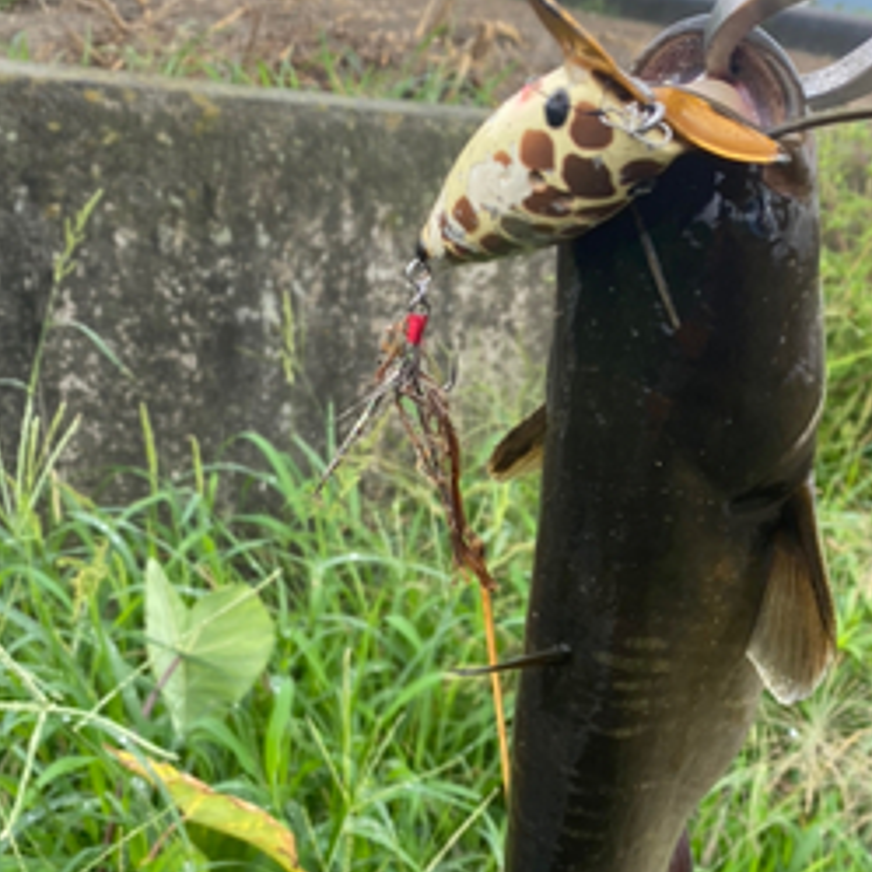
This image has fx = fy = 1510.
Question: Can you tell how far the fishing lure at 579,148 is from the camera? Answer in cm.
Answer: The depth is 40.9 cm.

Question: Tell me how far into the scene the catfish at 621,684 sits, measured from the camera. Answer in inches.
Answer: About 19.6 in from the camera.

